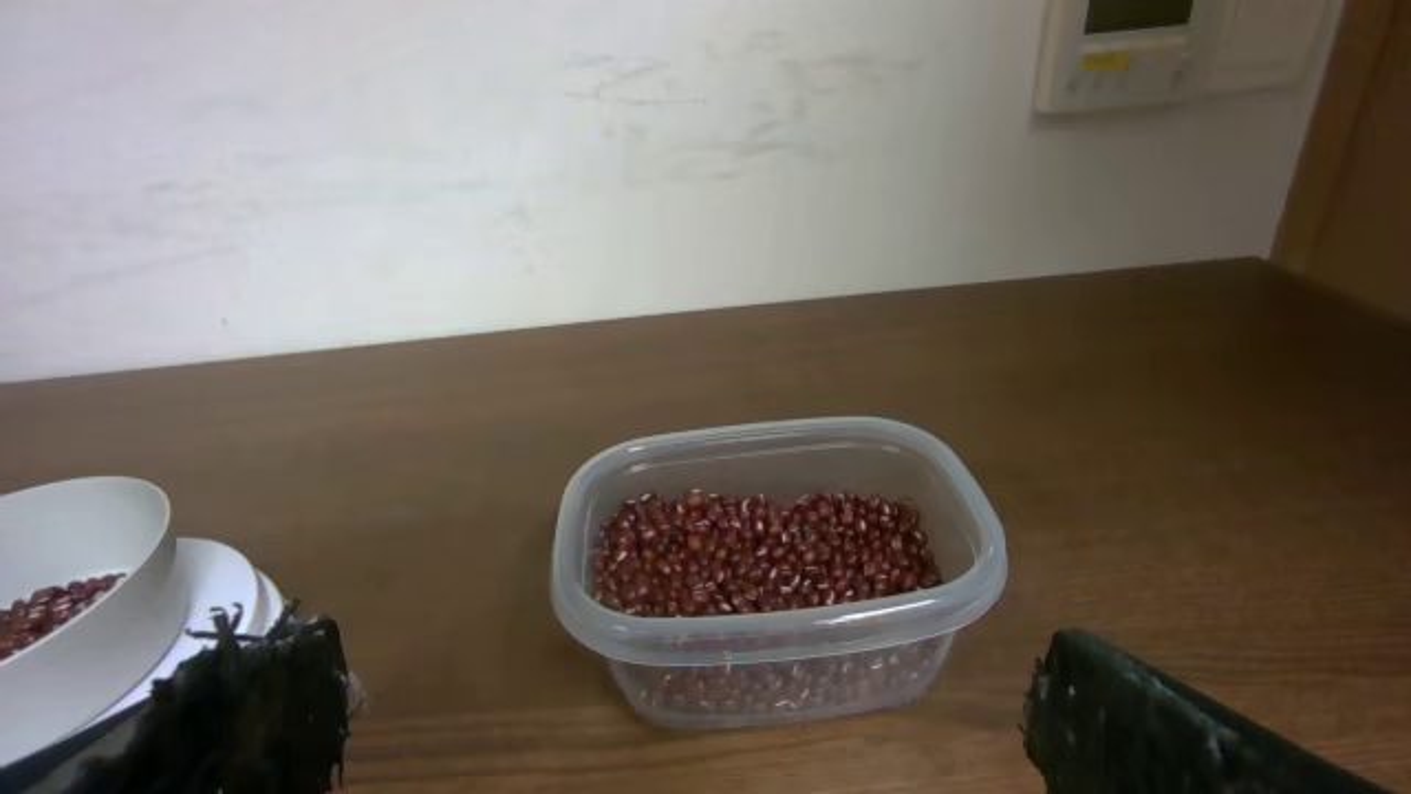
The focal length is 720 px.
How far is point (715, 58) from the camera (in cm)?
53.7
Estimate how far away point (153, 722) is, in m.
0.06
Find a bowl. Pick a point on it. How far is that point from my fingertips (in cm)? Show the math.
Where the fingertips would meet: pixel (697, 658), depth ≈ 9.5 cm
Bowl: pixel (728, 671), depth ≈ 24.0 cm
Ahead = object depth - fingertip depth = 24.0 - 9.5 = 14.5 cm
Right of the fingertips ≈ 1.0 cm
Down from the fingertips ≈ 5.8 cm
Total distance = sqrt(ahead^2 + right^2 + down^2) = sqrt(14.5^2 + 1.0^2 + 5.8^2) = 15.6 cm
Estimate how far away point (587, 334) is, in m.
0.61
